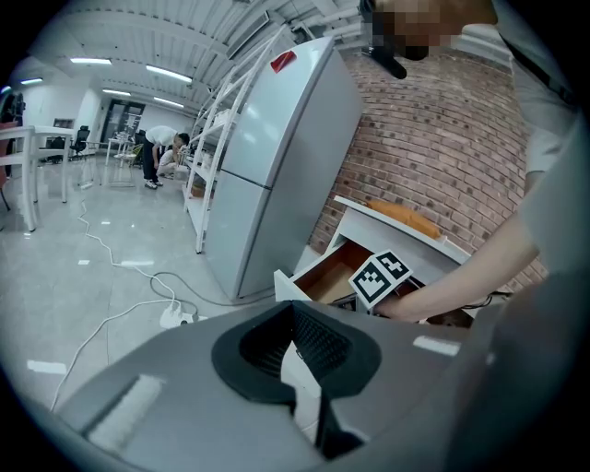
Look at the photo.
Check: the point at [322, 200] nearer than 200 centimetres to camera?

Yes

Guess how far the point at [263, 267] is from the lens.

78.1 centimetres

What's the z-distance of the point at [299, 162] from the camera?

58.8 centimetres

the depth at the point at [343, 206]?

92.4 centimetres

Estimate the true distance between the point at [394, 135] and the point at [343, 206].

59.4 centimetres

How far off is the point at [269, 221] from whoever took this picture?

64.4 centimetres

